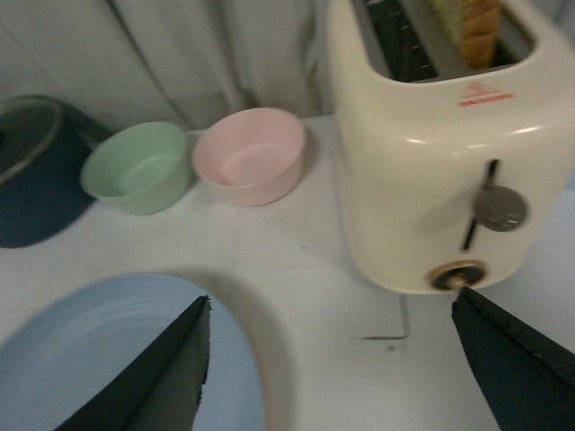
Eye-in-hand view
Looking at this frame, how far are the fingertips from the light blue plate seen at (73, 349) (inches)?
about 11 in
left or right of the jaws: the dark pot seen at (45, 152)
left
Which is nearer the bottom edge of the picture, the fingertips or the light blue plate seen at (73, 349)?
the light blue plate seen at (73, 349)
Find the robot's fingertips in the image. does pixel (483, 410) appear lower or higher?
lower
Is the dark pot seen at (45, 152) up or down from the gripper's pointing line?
down
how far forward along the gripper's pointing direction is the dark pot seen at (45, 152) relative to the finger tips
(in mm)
about 258 mm
